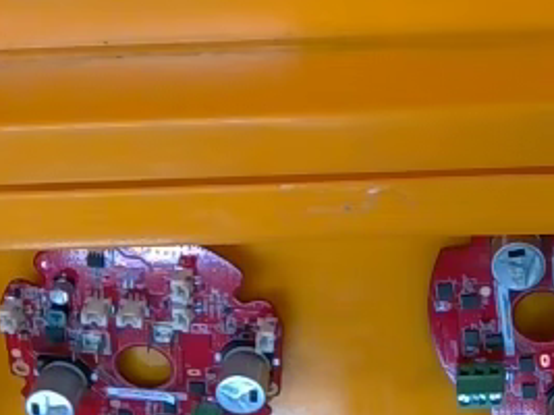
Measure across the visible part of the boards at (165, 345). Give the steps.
True size ≈ 9.3 cm
Opposite edges: (7, 345), (281, 345)
Apparent size = 281 - 7 = 274 px
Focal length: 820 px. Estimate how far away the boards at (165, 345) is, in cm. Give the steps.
Depth = focal length * true size / apparent size = 820 * 9.3 / 274 = 27.8 cm
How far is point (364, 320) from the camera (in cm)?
27.7
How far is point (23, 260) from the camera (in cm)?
26.9
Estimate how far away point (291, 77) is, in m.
0.214
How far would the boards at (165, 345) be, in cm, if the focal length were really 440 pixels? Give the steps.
Depth = focal length * true size / apparent size = 440 * 9.3 / 274 = 14.9 cm
